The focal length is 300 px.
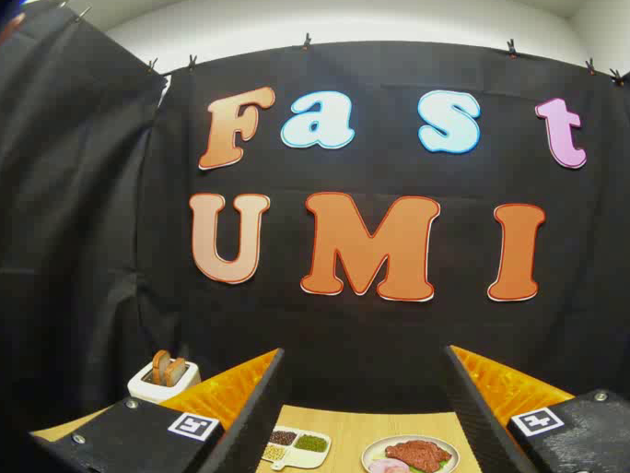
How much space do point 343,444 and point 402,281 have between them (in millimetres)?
532

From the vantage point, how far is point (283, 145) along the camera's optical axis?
3.089ft

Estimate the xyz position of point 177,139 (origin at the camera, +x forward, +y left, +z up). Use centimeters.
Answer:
(105.1, 56.0, 42.3)

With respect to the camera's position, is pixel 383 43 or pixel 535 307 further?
pixel 383 43

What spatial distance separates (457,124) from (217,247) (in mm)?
888

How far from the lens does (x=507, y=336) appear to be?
69.1 cm

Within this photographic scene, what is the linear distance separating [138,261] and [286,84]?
3.006 feet

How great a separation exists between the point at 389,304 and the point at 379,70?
2.873 feet

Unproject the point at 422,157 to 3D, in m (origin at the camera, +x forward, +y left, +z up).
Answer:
(0.808, -0.305, 0.265)

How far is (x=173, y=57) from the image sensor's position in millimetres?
1159

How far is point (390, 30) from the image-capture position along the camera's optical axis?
895 mm

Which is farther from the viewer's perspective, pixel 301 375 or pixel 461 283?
pixel 301 375

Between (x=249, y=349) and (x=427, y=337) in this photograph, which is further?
(x=249, y=349)

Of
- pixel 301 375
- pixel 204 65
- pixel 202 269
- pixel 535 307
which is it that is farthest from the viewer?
pixel 204 65

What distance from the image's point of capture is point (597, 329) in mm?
586

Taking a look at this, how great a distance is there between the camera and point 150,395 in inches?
18.69

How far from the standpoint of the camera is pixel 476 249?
0.741m

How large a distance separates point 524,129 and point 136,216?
4.557ft

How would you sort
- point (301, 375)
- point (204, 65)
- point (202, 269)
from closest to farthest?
point (301, 375) → point (202, 269) → point (204, 65)

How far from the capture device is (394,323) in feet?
2.598

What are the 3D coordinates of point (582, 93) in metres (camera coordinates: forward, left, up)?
(0.646, -0.945, 0.609)

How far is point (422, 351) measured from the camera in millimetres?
760

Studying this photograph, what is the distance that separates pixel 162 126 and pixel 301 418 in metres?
1.271
